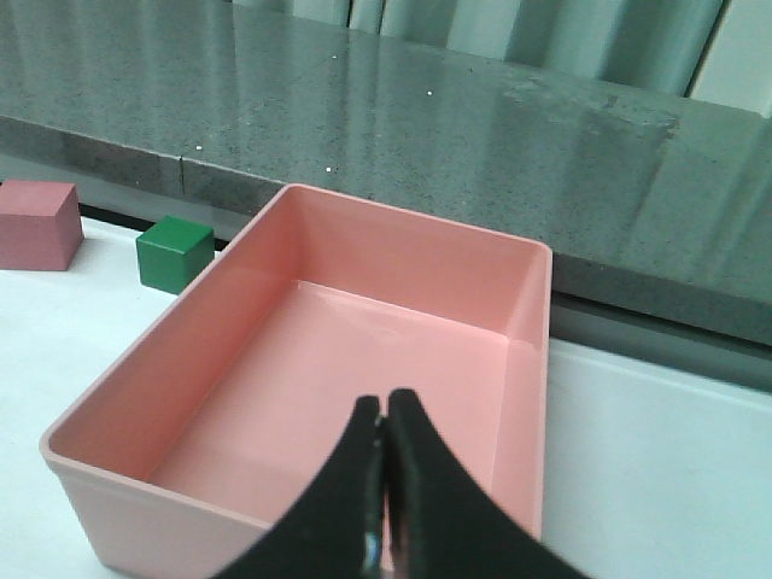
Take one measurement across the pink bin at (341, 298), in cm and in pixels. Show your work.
Real span ≈ 25.5 cm
Opposite edges: (102, 376), (544, 393)
Span in pixels = √((544 − 102)² + (393 − 376)²) = 442 px
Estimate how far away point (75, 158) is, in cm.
58.6
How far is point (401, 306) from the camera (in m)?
0.567
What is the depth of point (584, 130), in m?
0.802
